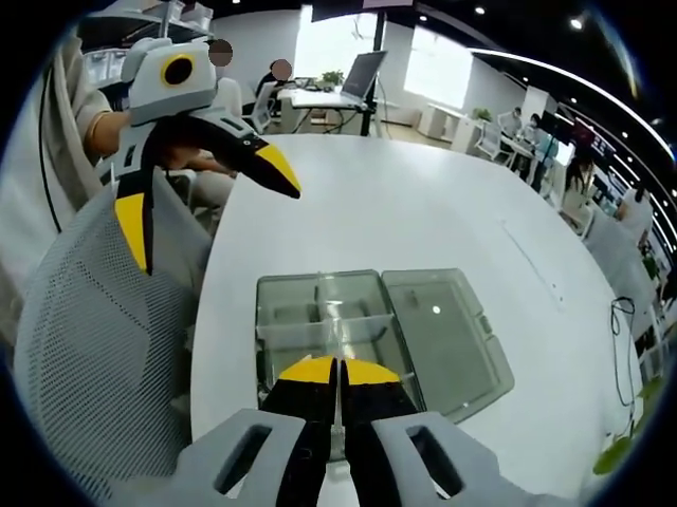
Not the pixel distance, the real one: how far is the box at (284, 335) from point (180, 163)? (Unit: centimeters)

Around 19.4 centimeters, point to point.

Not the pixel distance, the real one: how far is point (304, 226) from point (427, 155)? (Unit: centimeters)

Around 55.7 centimeters, point to point.

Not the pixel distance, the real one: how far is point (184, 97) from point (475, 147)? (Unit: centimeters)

Around 380.1 centimeters, point to point.

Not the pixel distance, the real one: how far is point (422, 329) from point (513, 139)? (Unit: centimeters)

Around 437.0 centimeters, point to point.

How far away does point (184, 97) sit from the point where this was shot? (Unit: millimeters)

Maybe 122 millimeters.

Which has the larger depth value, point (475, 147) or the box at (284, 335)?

The more distant is point (475, 147).

